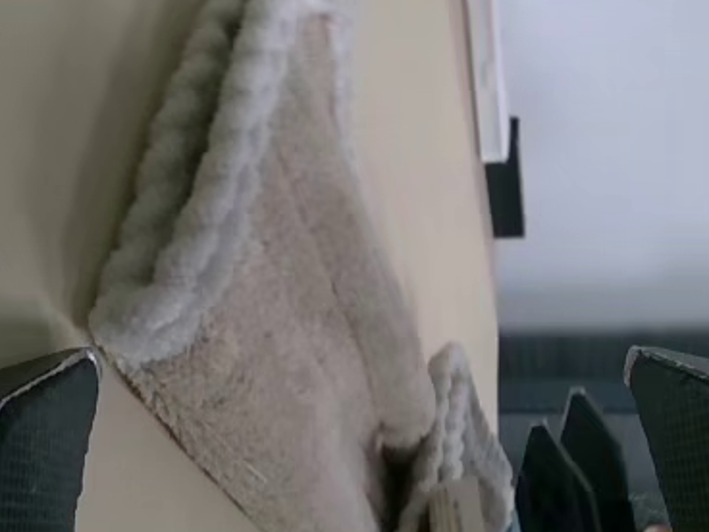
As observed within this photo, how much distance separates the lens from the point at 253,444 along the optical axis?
135 millimetres

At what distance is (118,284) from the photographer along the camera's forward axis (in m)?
0.10

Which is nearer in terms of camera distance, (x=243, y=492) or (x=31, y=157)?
(x=31, y=157)

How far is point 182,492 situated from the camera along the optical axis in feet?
0.40

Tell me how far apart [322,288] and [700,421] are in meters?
0.09

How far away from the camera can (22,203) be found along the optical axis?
9.0 cm

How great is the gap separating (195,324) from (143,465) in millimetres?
25

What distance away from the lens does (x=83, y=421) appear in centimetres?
8.9

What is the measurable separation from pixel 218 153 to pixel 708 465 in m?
0.07

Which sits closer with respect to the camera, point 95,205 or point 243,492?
point 95,205

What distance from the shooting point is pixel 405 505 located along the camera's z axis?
0.796ft

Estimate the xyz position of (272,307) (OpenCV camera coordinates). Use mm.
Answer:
(-15, 7, 134)

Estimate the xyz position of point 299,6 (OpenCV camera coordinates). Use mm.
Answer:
(-10, -44, 132)

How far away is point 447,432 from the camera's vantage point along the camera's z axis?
0.26m

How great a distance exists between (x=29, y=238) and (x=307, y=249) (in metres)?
0.07

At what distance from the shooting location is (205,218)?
0.342ft

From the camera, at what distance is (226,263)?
10.6 cm

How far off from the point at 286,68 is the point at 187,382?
54 mm

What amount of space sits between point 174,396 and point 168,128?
40mm

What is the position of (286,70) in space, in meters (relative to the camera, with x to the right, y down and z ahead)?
(-0.011, -0.032, 0.127)
